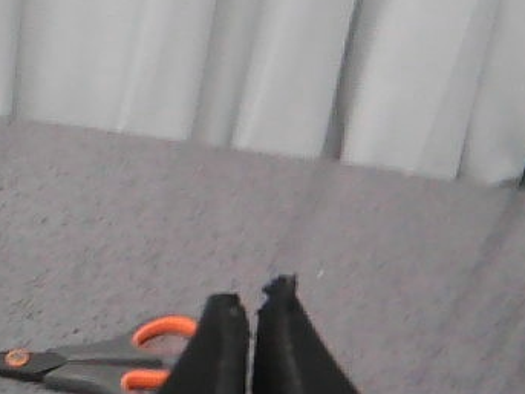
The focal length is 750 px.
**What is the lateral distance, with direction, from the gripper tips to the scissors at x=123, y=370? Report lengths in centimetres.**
Left by 6.6 centimetres

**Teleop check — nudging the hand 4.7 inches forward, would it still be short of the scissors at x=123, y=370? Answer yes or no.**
Yes

